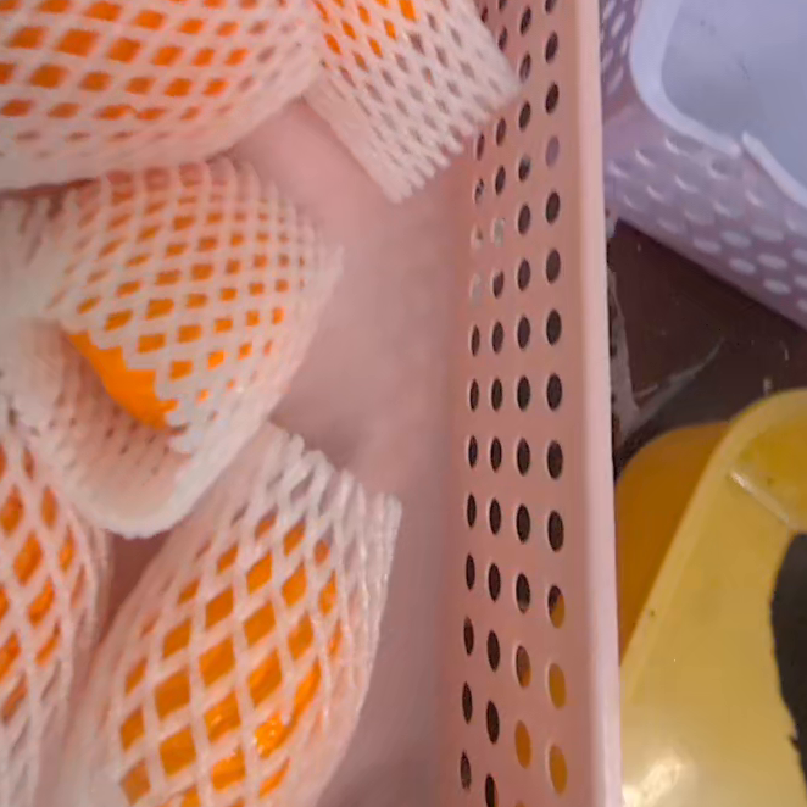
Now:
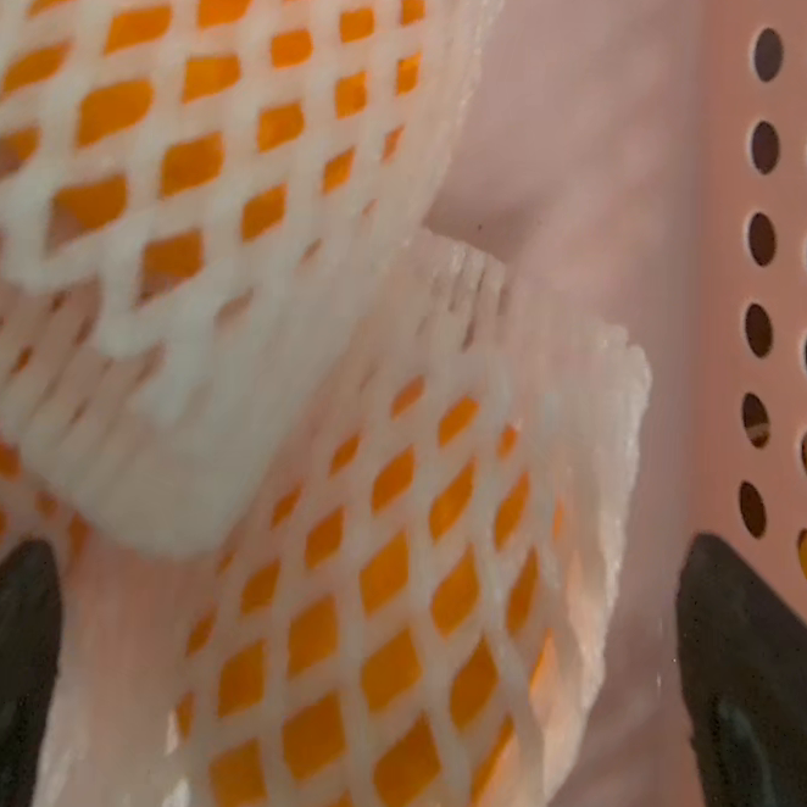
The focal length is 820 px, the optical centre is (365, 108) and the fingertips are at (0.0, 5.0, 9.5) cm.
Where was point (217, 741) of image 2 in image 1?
[165, 663]
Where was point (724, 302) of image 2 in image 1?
[458, 496]
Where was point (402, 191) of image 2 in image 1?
[266, 379]
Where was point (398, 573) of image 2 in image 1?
[266, 572]
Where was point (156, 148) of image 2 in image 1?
[175, 324]
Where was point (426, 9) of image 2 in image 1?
[288, 287]
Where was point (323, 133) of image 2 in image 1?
[239, 332]
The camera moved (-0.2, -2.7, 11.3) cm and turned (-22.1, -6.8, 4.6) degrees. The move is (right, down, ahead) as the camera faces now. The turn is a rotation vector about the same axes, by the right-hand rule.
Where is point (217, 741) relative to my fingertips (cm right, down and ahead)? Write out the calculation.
In image 1: (165, 663)
Lens distortion: small
With the camera's turn undone = (165, 663) rotated by (22.1, 6.8, -4.6) degrees = (315, 285)
Parallax in y = 285 − 741 = -456 px
Pixels from centre = 285 − 108 = 177 px
Depth = (focal length × move down − pixels from centre × move ahead) / parallax = (820 × (-2.7) − 177 × 11.3) / (-456) = (-2214 − 2000.1) / (-456) = -4214.1 / (-456) = 9.2 cm
Right of the camera ≈ -1.7 cm
Down from the camera ≈ 6.7 cm
From the fingertips = (right, down, depth) − fingertips = (-1.7, 6.7, 9.2) − (0.0, 5.0, 9.5) = (-1.7, 1.7, -0.3) cm
Between the fingers? maybe
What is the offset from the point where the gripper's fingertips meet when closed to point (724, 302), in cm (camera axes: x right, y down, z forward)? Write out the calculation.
In image 1: (458, 496)
Lens distortion: small
With the camera's turn undone = (458, 496) rotated by (22.1, 6.8, -4.6) degrees = (562, 147)
Parallax in x = 562 − 724 = -162 px
Pixels from centre = 562 − 365 = 197 px
Depth = (focal length × move right − pixels from centre × move ahead) / parallax = (820 × (-0.2) − 197 × 11.3) / (-162) = (-164 − 2226.1) / (-162) = -2390.1 / (-162) = 14.8 cm
Right of the camera ≈ 6.5 cm
Down from the camera ≈ 3.3 cm
From the fingertips = (right, down, depth) − fingertips = (6.5, 3.3, 14.8) − (0.0, 5.0, 9.5) = (6.5, -1.7, 5.3) cm
Between the fingers? no
